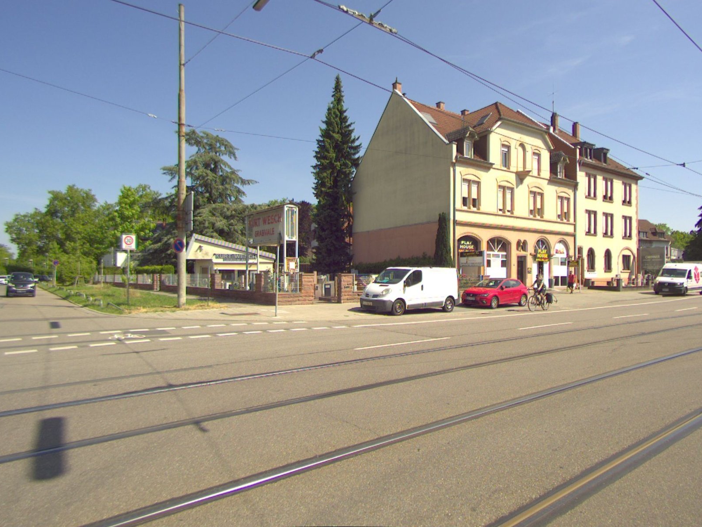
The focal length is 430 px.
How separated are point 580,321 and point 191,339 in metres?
11.2

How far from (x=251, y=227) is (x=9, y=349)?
1581 centimetres

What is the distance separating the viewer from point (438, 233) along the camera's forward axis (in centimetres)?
3002

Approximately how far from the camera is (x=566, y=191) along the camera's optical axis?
39235mm

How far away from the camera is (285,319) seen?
1393 cm

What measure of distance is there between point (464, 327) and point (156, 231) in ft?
208

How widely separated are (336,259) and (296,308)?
75.3ft

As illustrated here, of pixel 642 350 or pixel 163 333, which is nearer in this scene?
pixel 642 350

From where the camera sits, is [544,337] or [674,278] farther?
[674,278]

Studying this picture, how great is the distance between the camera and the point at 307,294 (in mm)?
20285

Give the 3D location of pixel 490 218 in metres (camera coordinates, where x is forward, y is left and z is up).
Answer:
(33.30, -10.63, 3.27)

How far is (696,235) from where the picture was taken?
237 ft

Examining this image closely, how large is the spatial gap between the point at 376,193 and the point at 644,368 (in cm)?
3151

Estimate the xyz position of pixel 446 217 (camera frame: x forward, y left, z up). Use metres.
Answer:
(30.70, -6.77, 3.15)

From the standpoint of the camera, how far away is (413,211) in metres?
33.6

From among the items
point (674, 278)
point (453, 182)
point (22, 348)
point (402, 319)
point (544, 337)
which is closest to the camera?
point (22, 348)

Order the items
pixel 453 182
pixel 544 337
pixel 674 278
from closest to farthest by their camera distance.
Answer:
pixel 544 337 → pixel 453 182 → pixel 674 278

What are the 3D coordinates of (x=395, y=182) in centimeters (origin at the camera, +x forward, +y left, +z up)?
(3535, -364, 636)

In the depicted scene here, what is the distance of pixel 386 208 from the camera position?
1430 inches

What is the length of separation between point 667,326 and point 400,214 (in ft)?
78.3

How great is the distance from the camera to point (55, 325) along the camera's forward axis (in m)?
11.5

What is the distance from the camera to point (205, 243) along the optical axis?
111 ft

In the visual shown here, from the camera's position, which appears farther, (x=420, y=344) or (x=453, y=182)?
(x=453, y=182)
